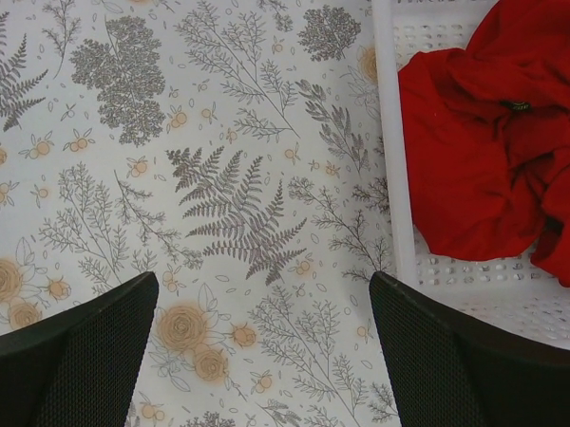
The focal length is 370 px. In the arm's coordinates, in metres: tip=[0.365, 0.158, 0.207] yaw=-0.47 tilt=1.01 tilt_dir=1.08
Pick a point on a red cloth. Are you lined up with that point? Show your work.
Red cloth: at (488, 161)
Where the gripper would land if lowered vertically: (257, 281)
Gap right in the image: about 0.193 m
Gap up in the image: about 0.100 m
Image right, in the arm's axes = (cos(yaw), sin(yaw)) = (cos(-0.47), sin(-0.47)) = (0.892, -0.453)
Image up, in the arm's axes = (-sin(yaw), cos(yaw)) = (0.453, 0.892)
Move = gap right * image right + gap up * image up = 0.193 * (0.892, -0.453) + 0.100 * (0.453, 0.892) = (0.217, 0.002) m
Goal = tip + move = (0.365, 0.158) + (0.217, 0.002) = (0.582, 0.160) m
Distance to move = sqrt(0.217^2 + 0.002^2) = 0.217 m
Lined up (within 0.02 m)? 0.217 >= 0.02, so no
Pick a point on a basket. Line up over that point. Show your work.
Basket: at (507, 293)
Where the gripper would land if lowered vertically: (257, 281)
Gap right in the image: about 0.232 m
Gap up in the image: about -0.011 m
Image right, in the arm's axes = (cos(yaw), sin(yaw)) = (cos(-0.47), sin(-0.47)) = (0.892, -0.453)
Image up, in the arm's axes = (-sin(yaw), cos(yaw)) = (0.453, 0.892)
Move = gap right * image right + gap up * image up = 0.232 * (0.892, -0.453) + (-0.011) * (0.453, 0.892) = (0.202, -0.115) m
Goal = tip + move = (0.365, 0.158) + (0.202, -0.115) = (0.567, 0.043) m
Distance to move = sqrt(0.202^2 + (-0.115)^2) = 0.232 m
Lined up to begin with (within 0.02 m)? 0.232 >= 0.02, so no
